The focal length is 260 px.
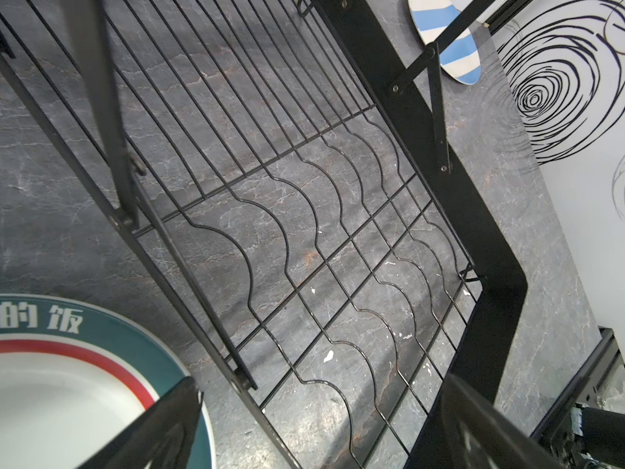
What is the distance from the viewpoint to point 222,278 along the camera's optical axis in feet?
0.647

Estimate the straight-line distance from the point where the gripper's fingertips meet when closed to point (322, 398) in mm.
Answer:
138

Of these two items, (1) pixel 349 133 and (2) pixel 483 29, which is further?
(2) pixel 483 29

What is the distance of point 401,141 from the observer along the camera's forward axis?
30.1 centimetres

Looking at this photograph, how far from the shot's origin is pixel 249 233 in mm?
213

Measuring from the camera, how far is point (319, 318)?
225 millimetres

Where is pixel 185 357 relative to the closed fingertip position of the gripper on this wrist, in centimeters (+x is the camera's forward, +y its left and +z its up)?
(8.3, 8.8, -2.6)

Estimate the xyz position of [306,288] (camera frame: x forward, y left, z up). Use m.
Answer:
(0.225, 0.005, -0.044)

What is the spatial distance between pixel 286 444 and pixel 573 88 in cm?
83.0

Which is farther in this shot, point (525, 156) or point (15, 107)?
point (525, 156)

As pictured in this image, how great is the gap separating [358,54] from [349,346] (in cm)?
28.3

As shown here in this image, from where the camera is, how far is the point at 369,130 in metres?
0.314

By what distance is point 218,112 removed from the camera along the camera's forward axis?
223 millimetres

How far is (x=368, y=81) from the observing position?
0.961ft

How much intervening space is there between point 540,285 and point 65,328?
60.9cm

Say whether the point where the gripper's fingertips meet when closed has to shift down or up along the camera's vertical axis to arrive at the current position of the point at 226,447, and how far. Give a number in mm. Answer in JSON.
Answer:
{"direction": "down", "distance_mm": 82}

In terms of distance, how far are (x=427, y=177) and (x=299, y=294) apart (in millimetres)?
201

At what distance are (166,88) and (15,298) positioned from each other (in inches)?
6.25

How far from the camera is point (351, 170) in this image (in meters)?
0.282

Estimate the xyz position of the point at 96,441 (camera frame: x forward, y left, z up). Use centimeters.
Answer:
(14.5, 11.7, -10.5)

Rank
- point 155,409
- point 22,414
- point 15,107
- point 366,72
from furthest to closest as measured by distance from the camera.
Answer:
point 366,72, point 15,107, point 22,414, point 155,409

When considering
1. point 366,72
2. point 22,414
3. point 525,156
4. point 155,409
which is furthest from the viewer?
point 525,156

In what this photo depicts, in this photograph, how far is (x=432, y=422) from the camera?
22.9 centimetres

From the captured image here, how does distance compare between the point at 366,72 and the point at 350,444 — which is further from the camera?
the point at 366,72

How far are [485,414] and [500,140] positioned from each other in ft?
1.921

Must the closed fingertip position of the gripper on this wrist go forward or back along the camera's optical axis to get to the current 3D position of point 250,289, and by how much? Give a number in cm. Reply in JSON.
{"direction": "forward", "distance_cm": 10.9}

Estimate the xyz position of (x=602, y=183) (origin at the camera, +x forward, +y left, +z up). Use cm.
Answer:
(53.1, -61.6, 10.1)
